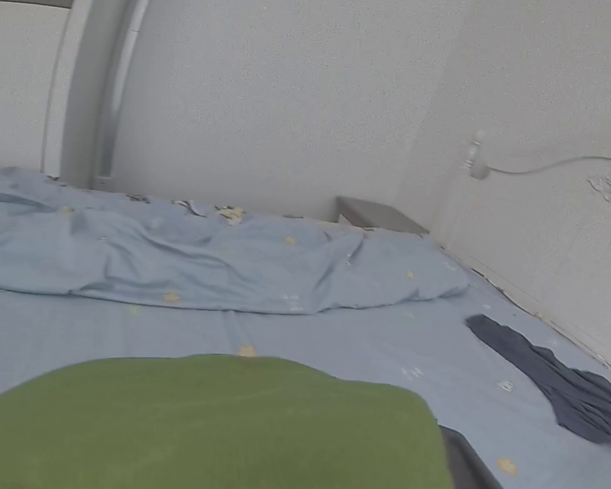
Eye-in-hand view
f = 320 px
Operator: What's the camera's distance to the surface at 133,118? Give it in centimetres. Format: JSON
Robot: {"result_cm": 136}
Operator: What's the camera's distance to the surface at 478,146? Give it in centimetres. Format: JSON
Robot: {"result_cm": 134}
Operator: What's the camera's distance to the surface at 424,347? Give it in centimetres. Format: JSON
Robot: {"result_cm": 66}
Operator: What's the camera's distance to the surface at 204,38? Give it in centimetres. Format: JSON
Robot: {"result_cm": 130}
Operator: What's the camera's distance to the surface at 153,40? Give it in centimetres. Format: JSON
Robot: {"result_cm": 124}
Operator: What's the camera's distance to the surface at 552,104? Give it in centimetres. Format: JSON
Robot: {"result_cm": 100}
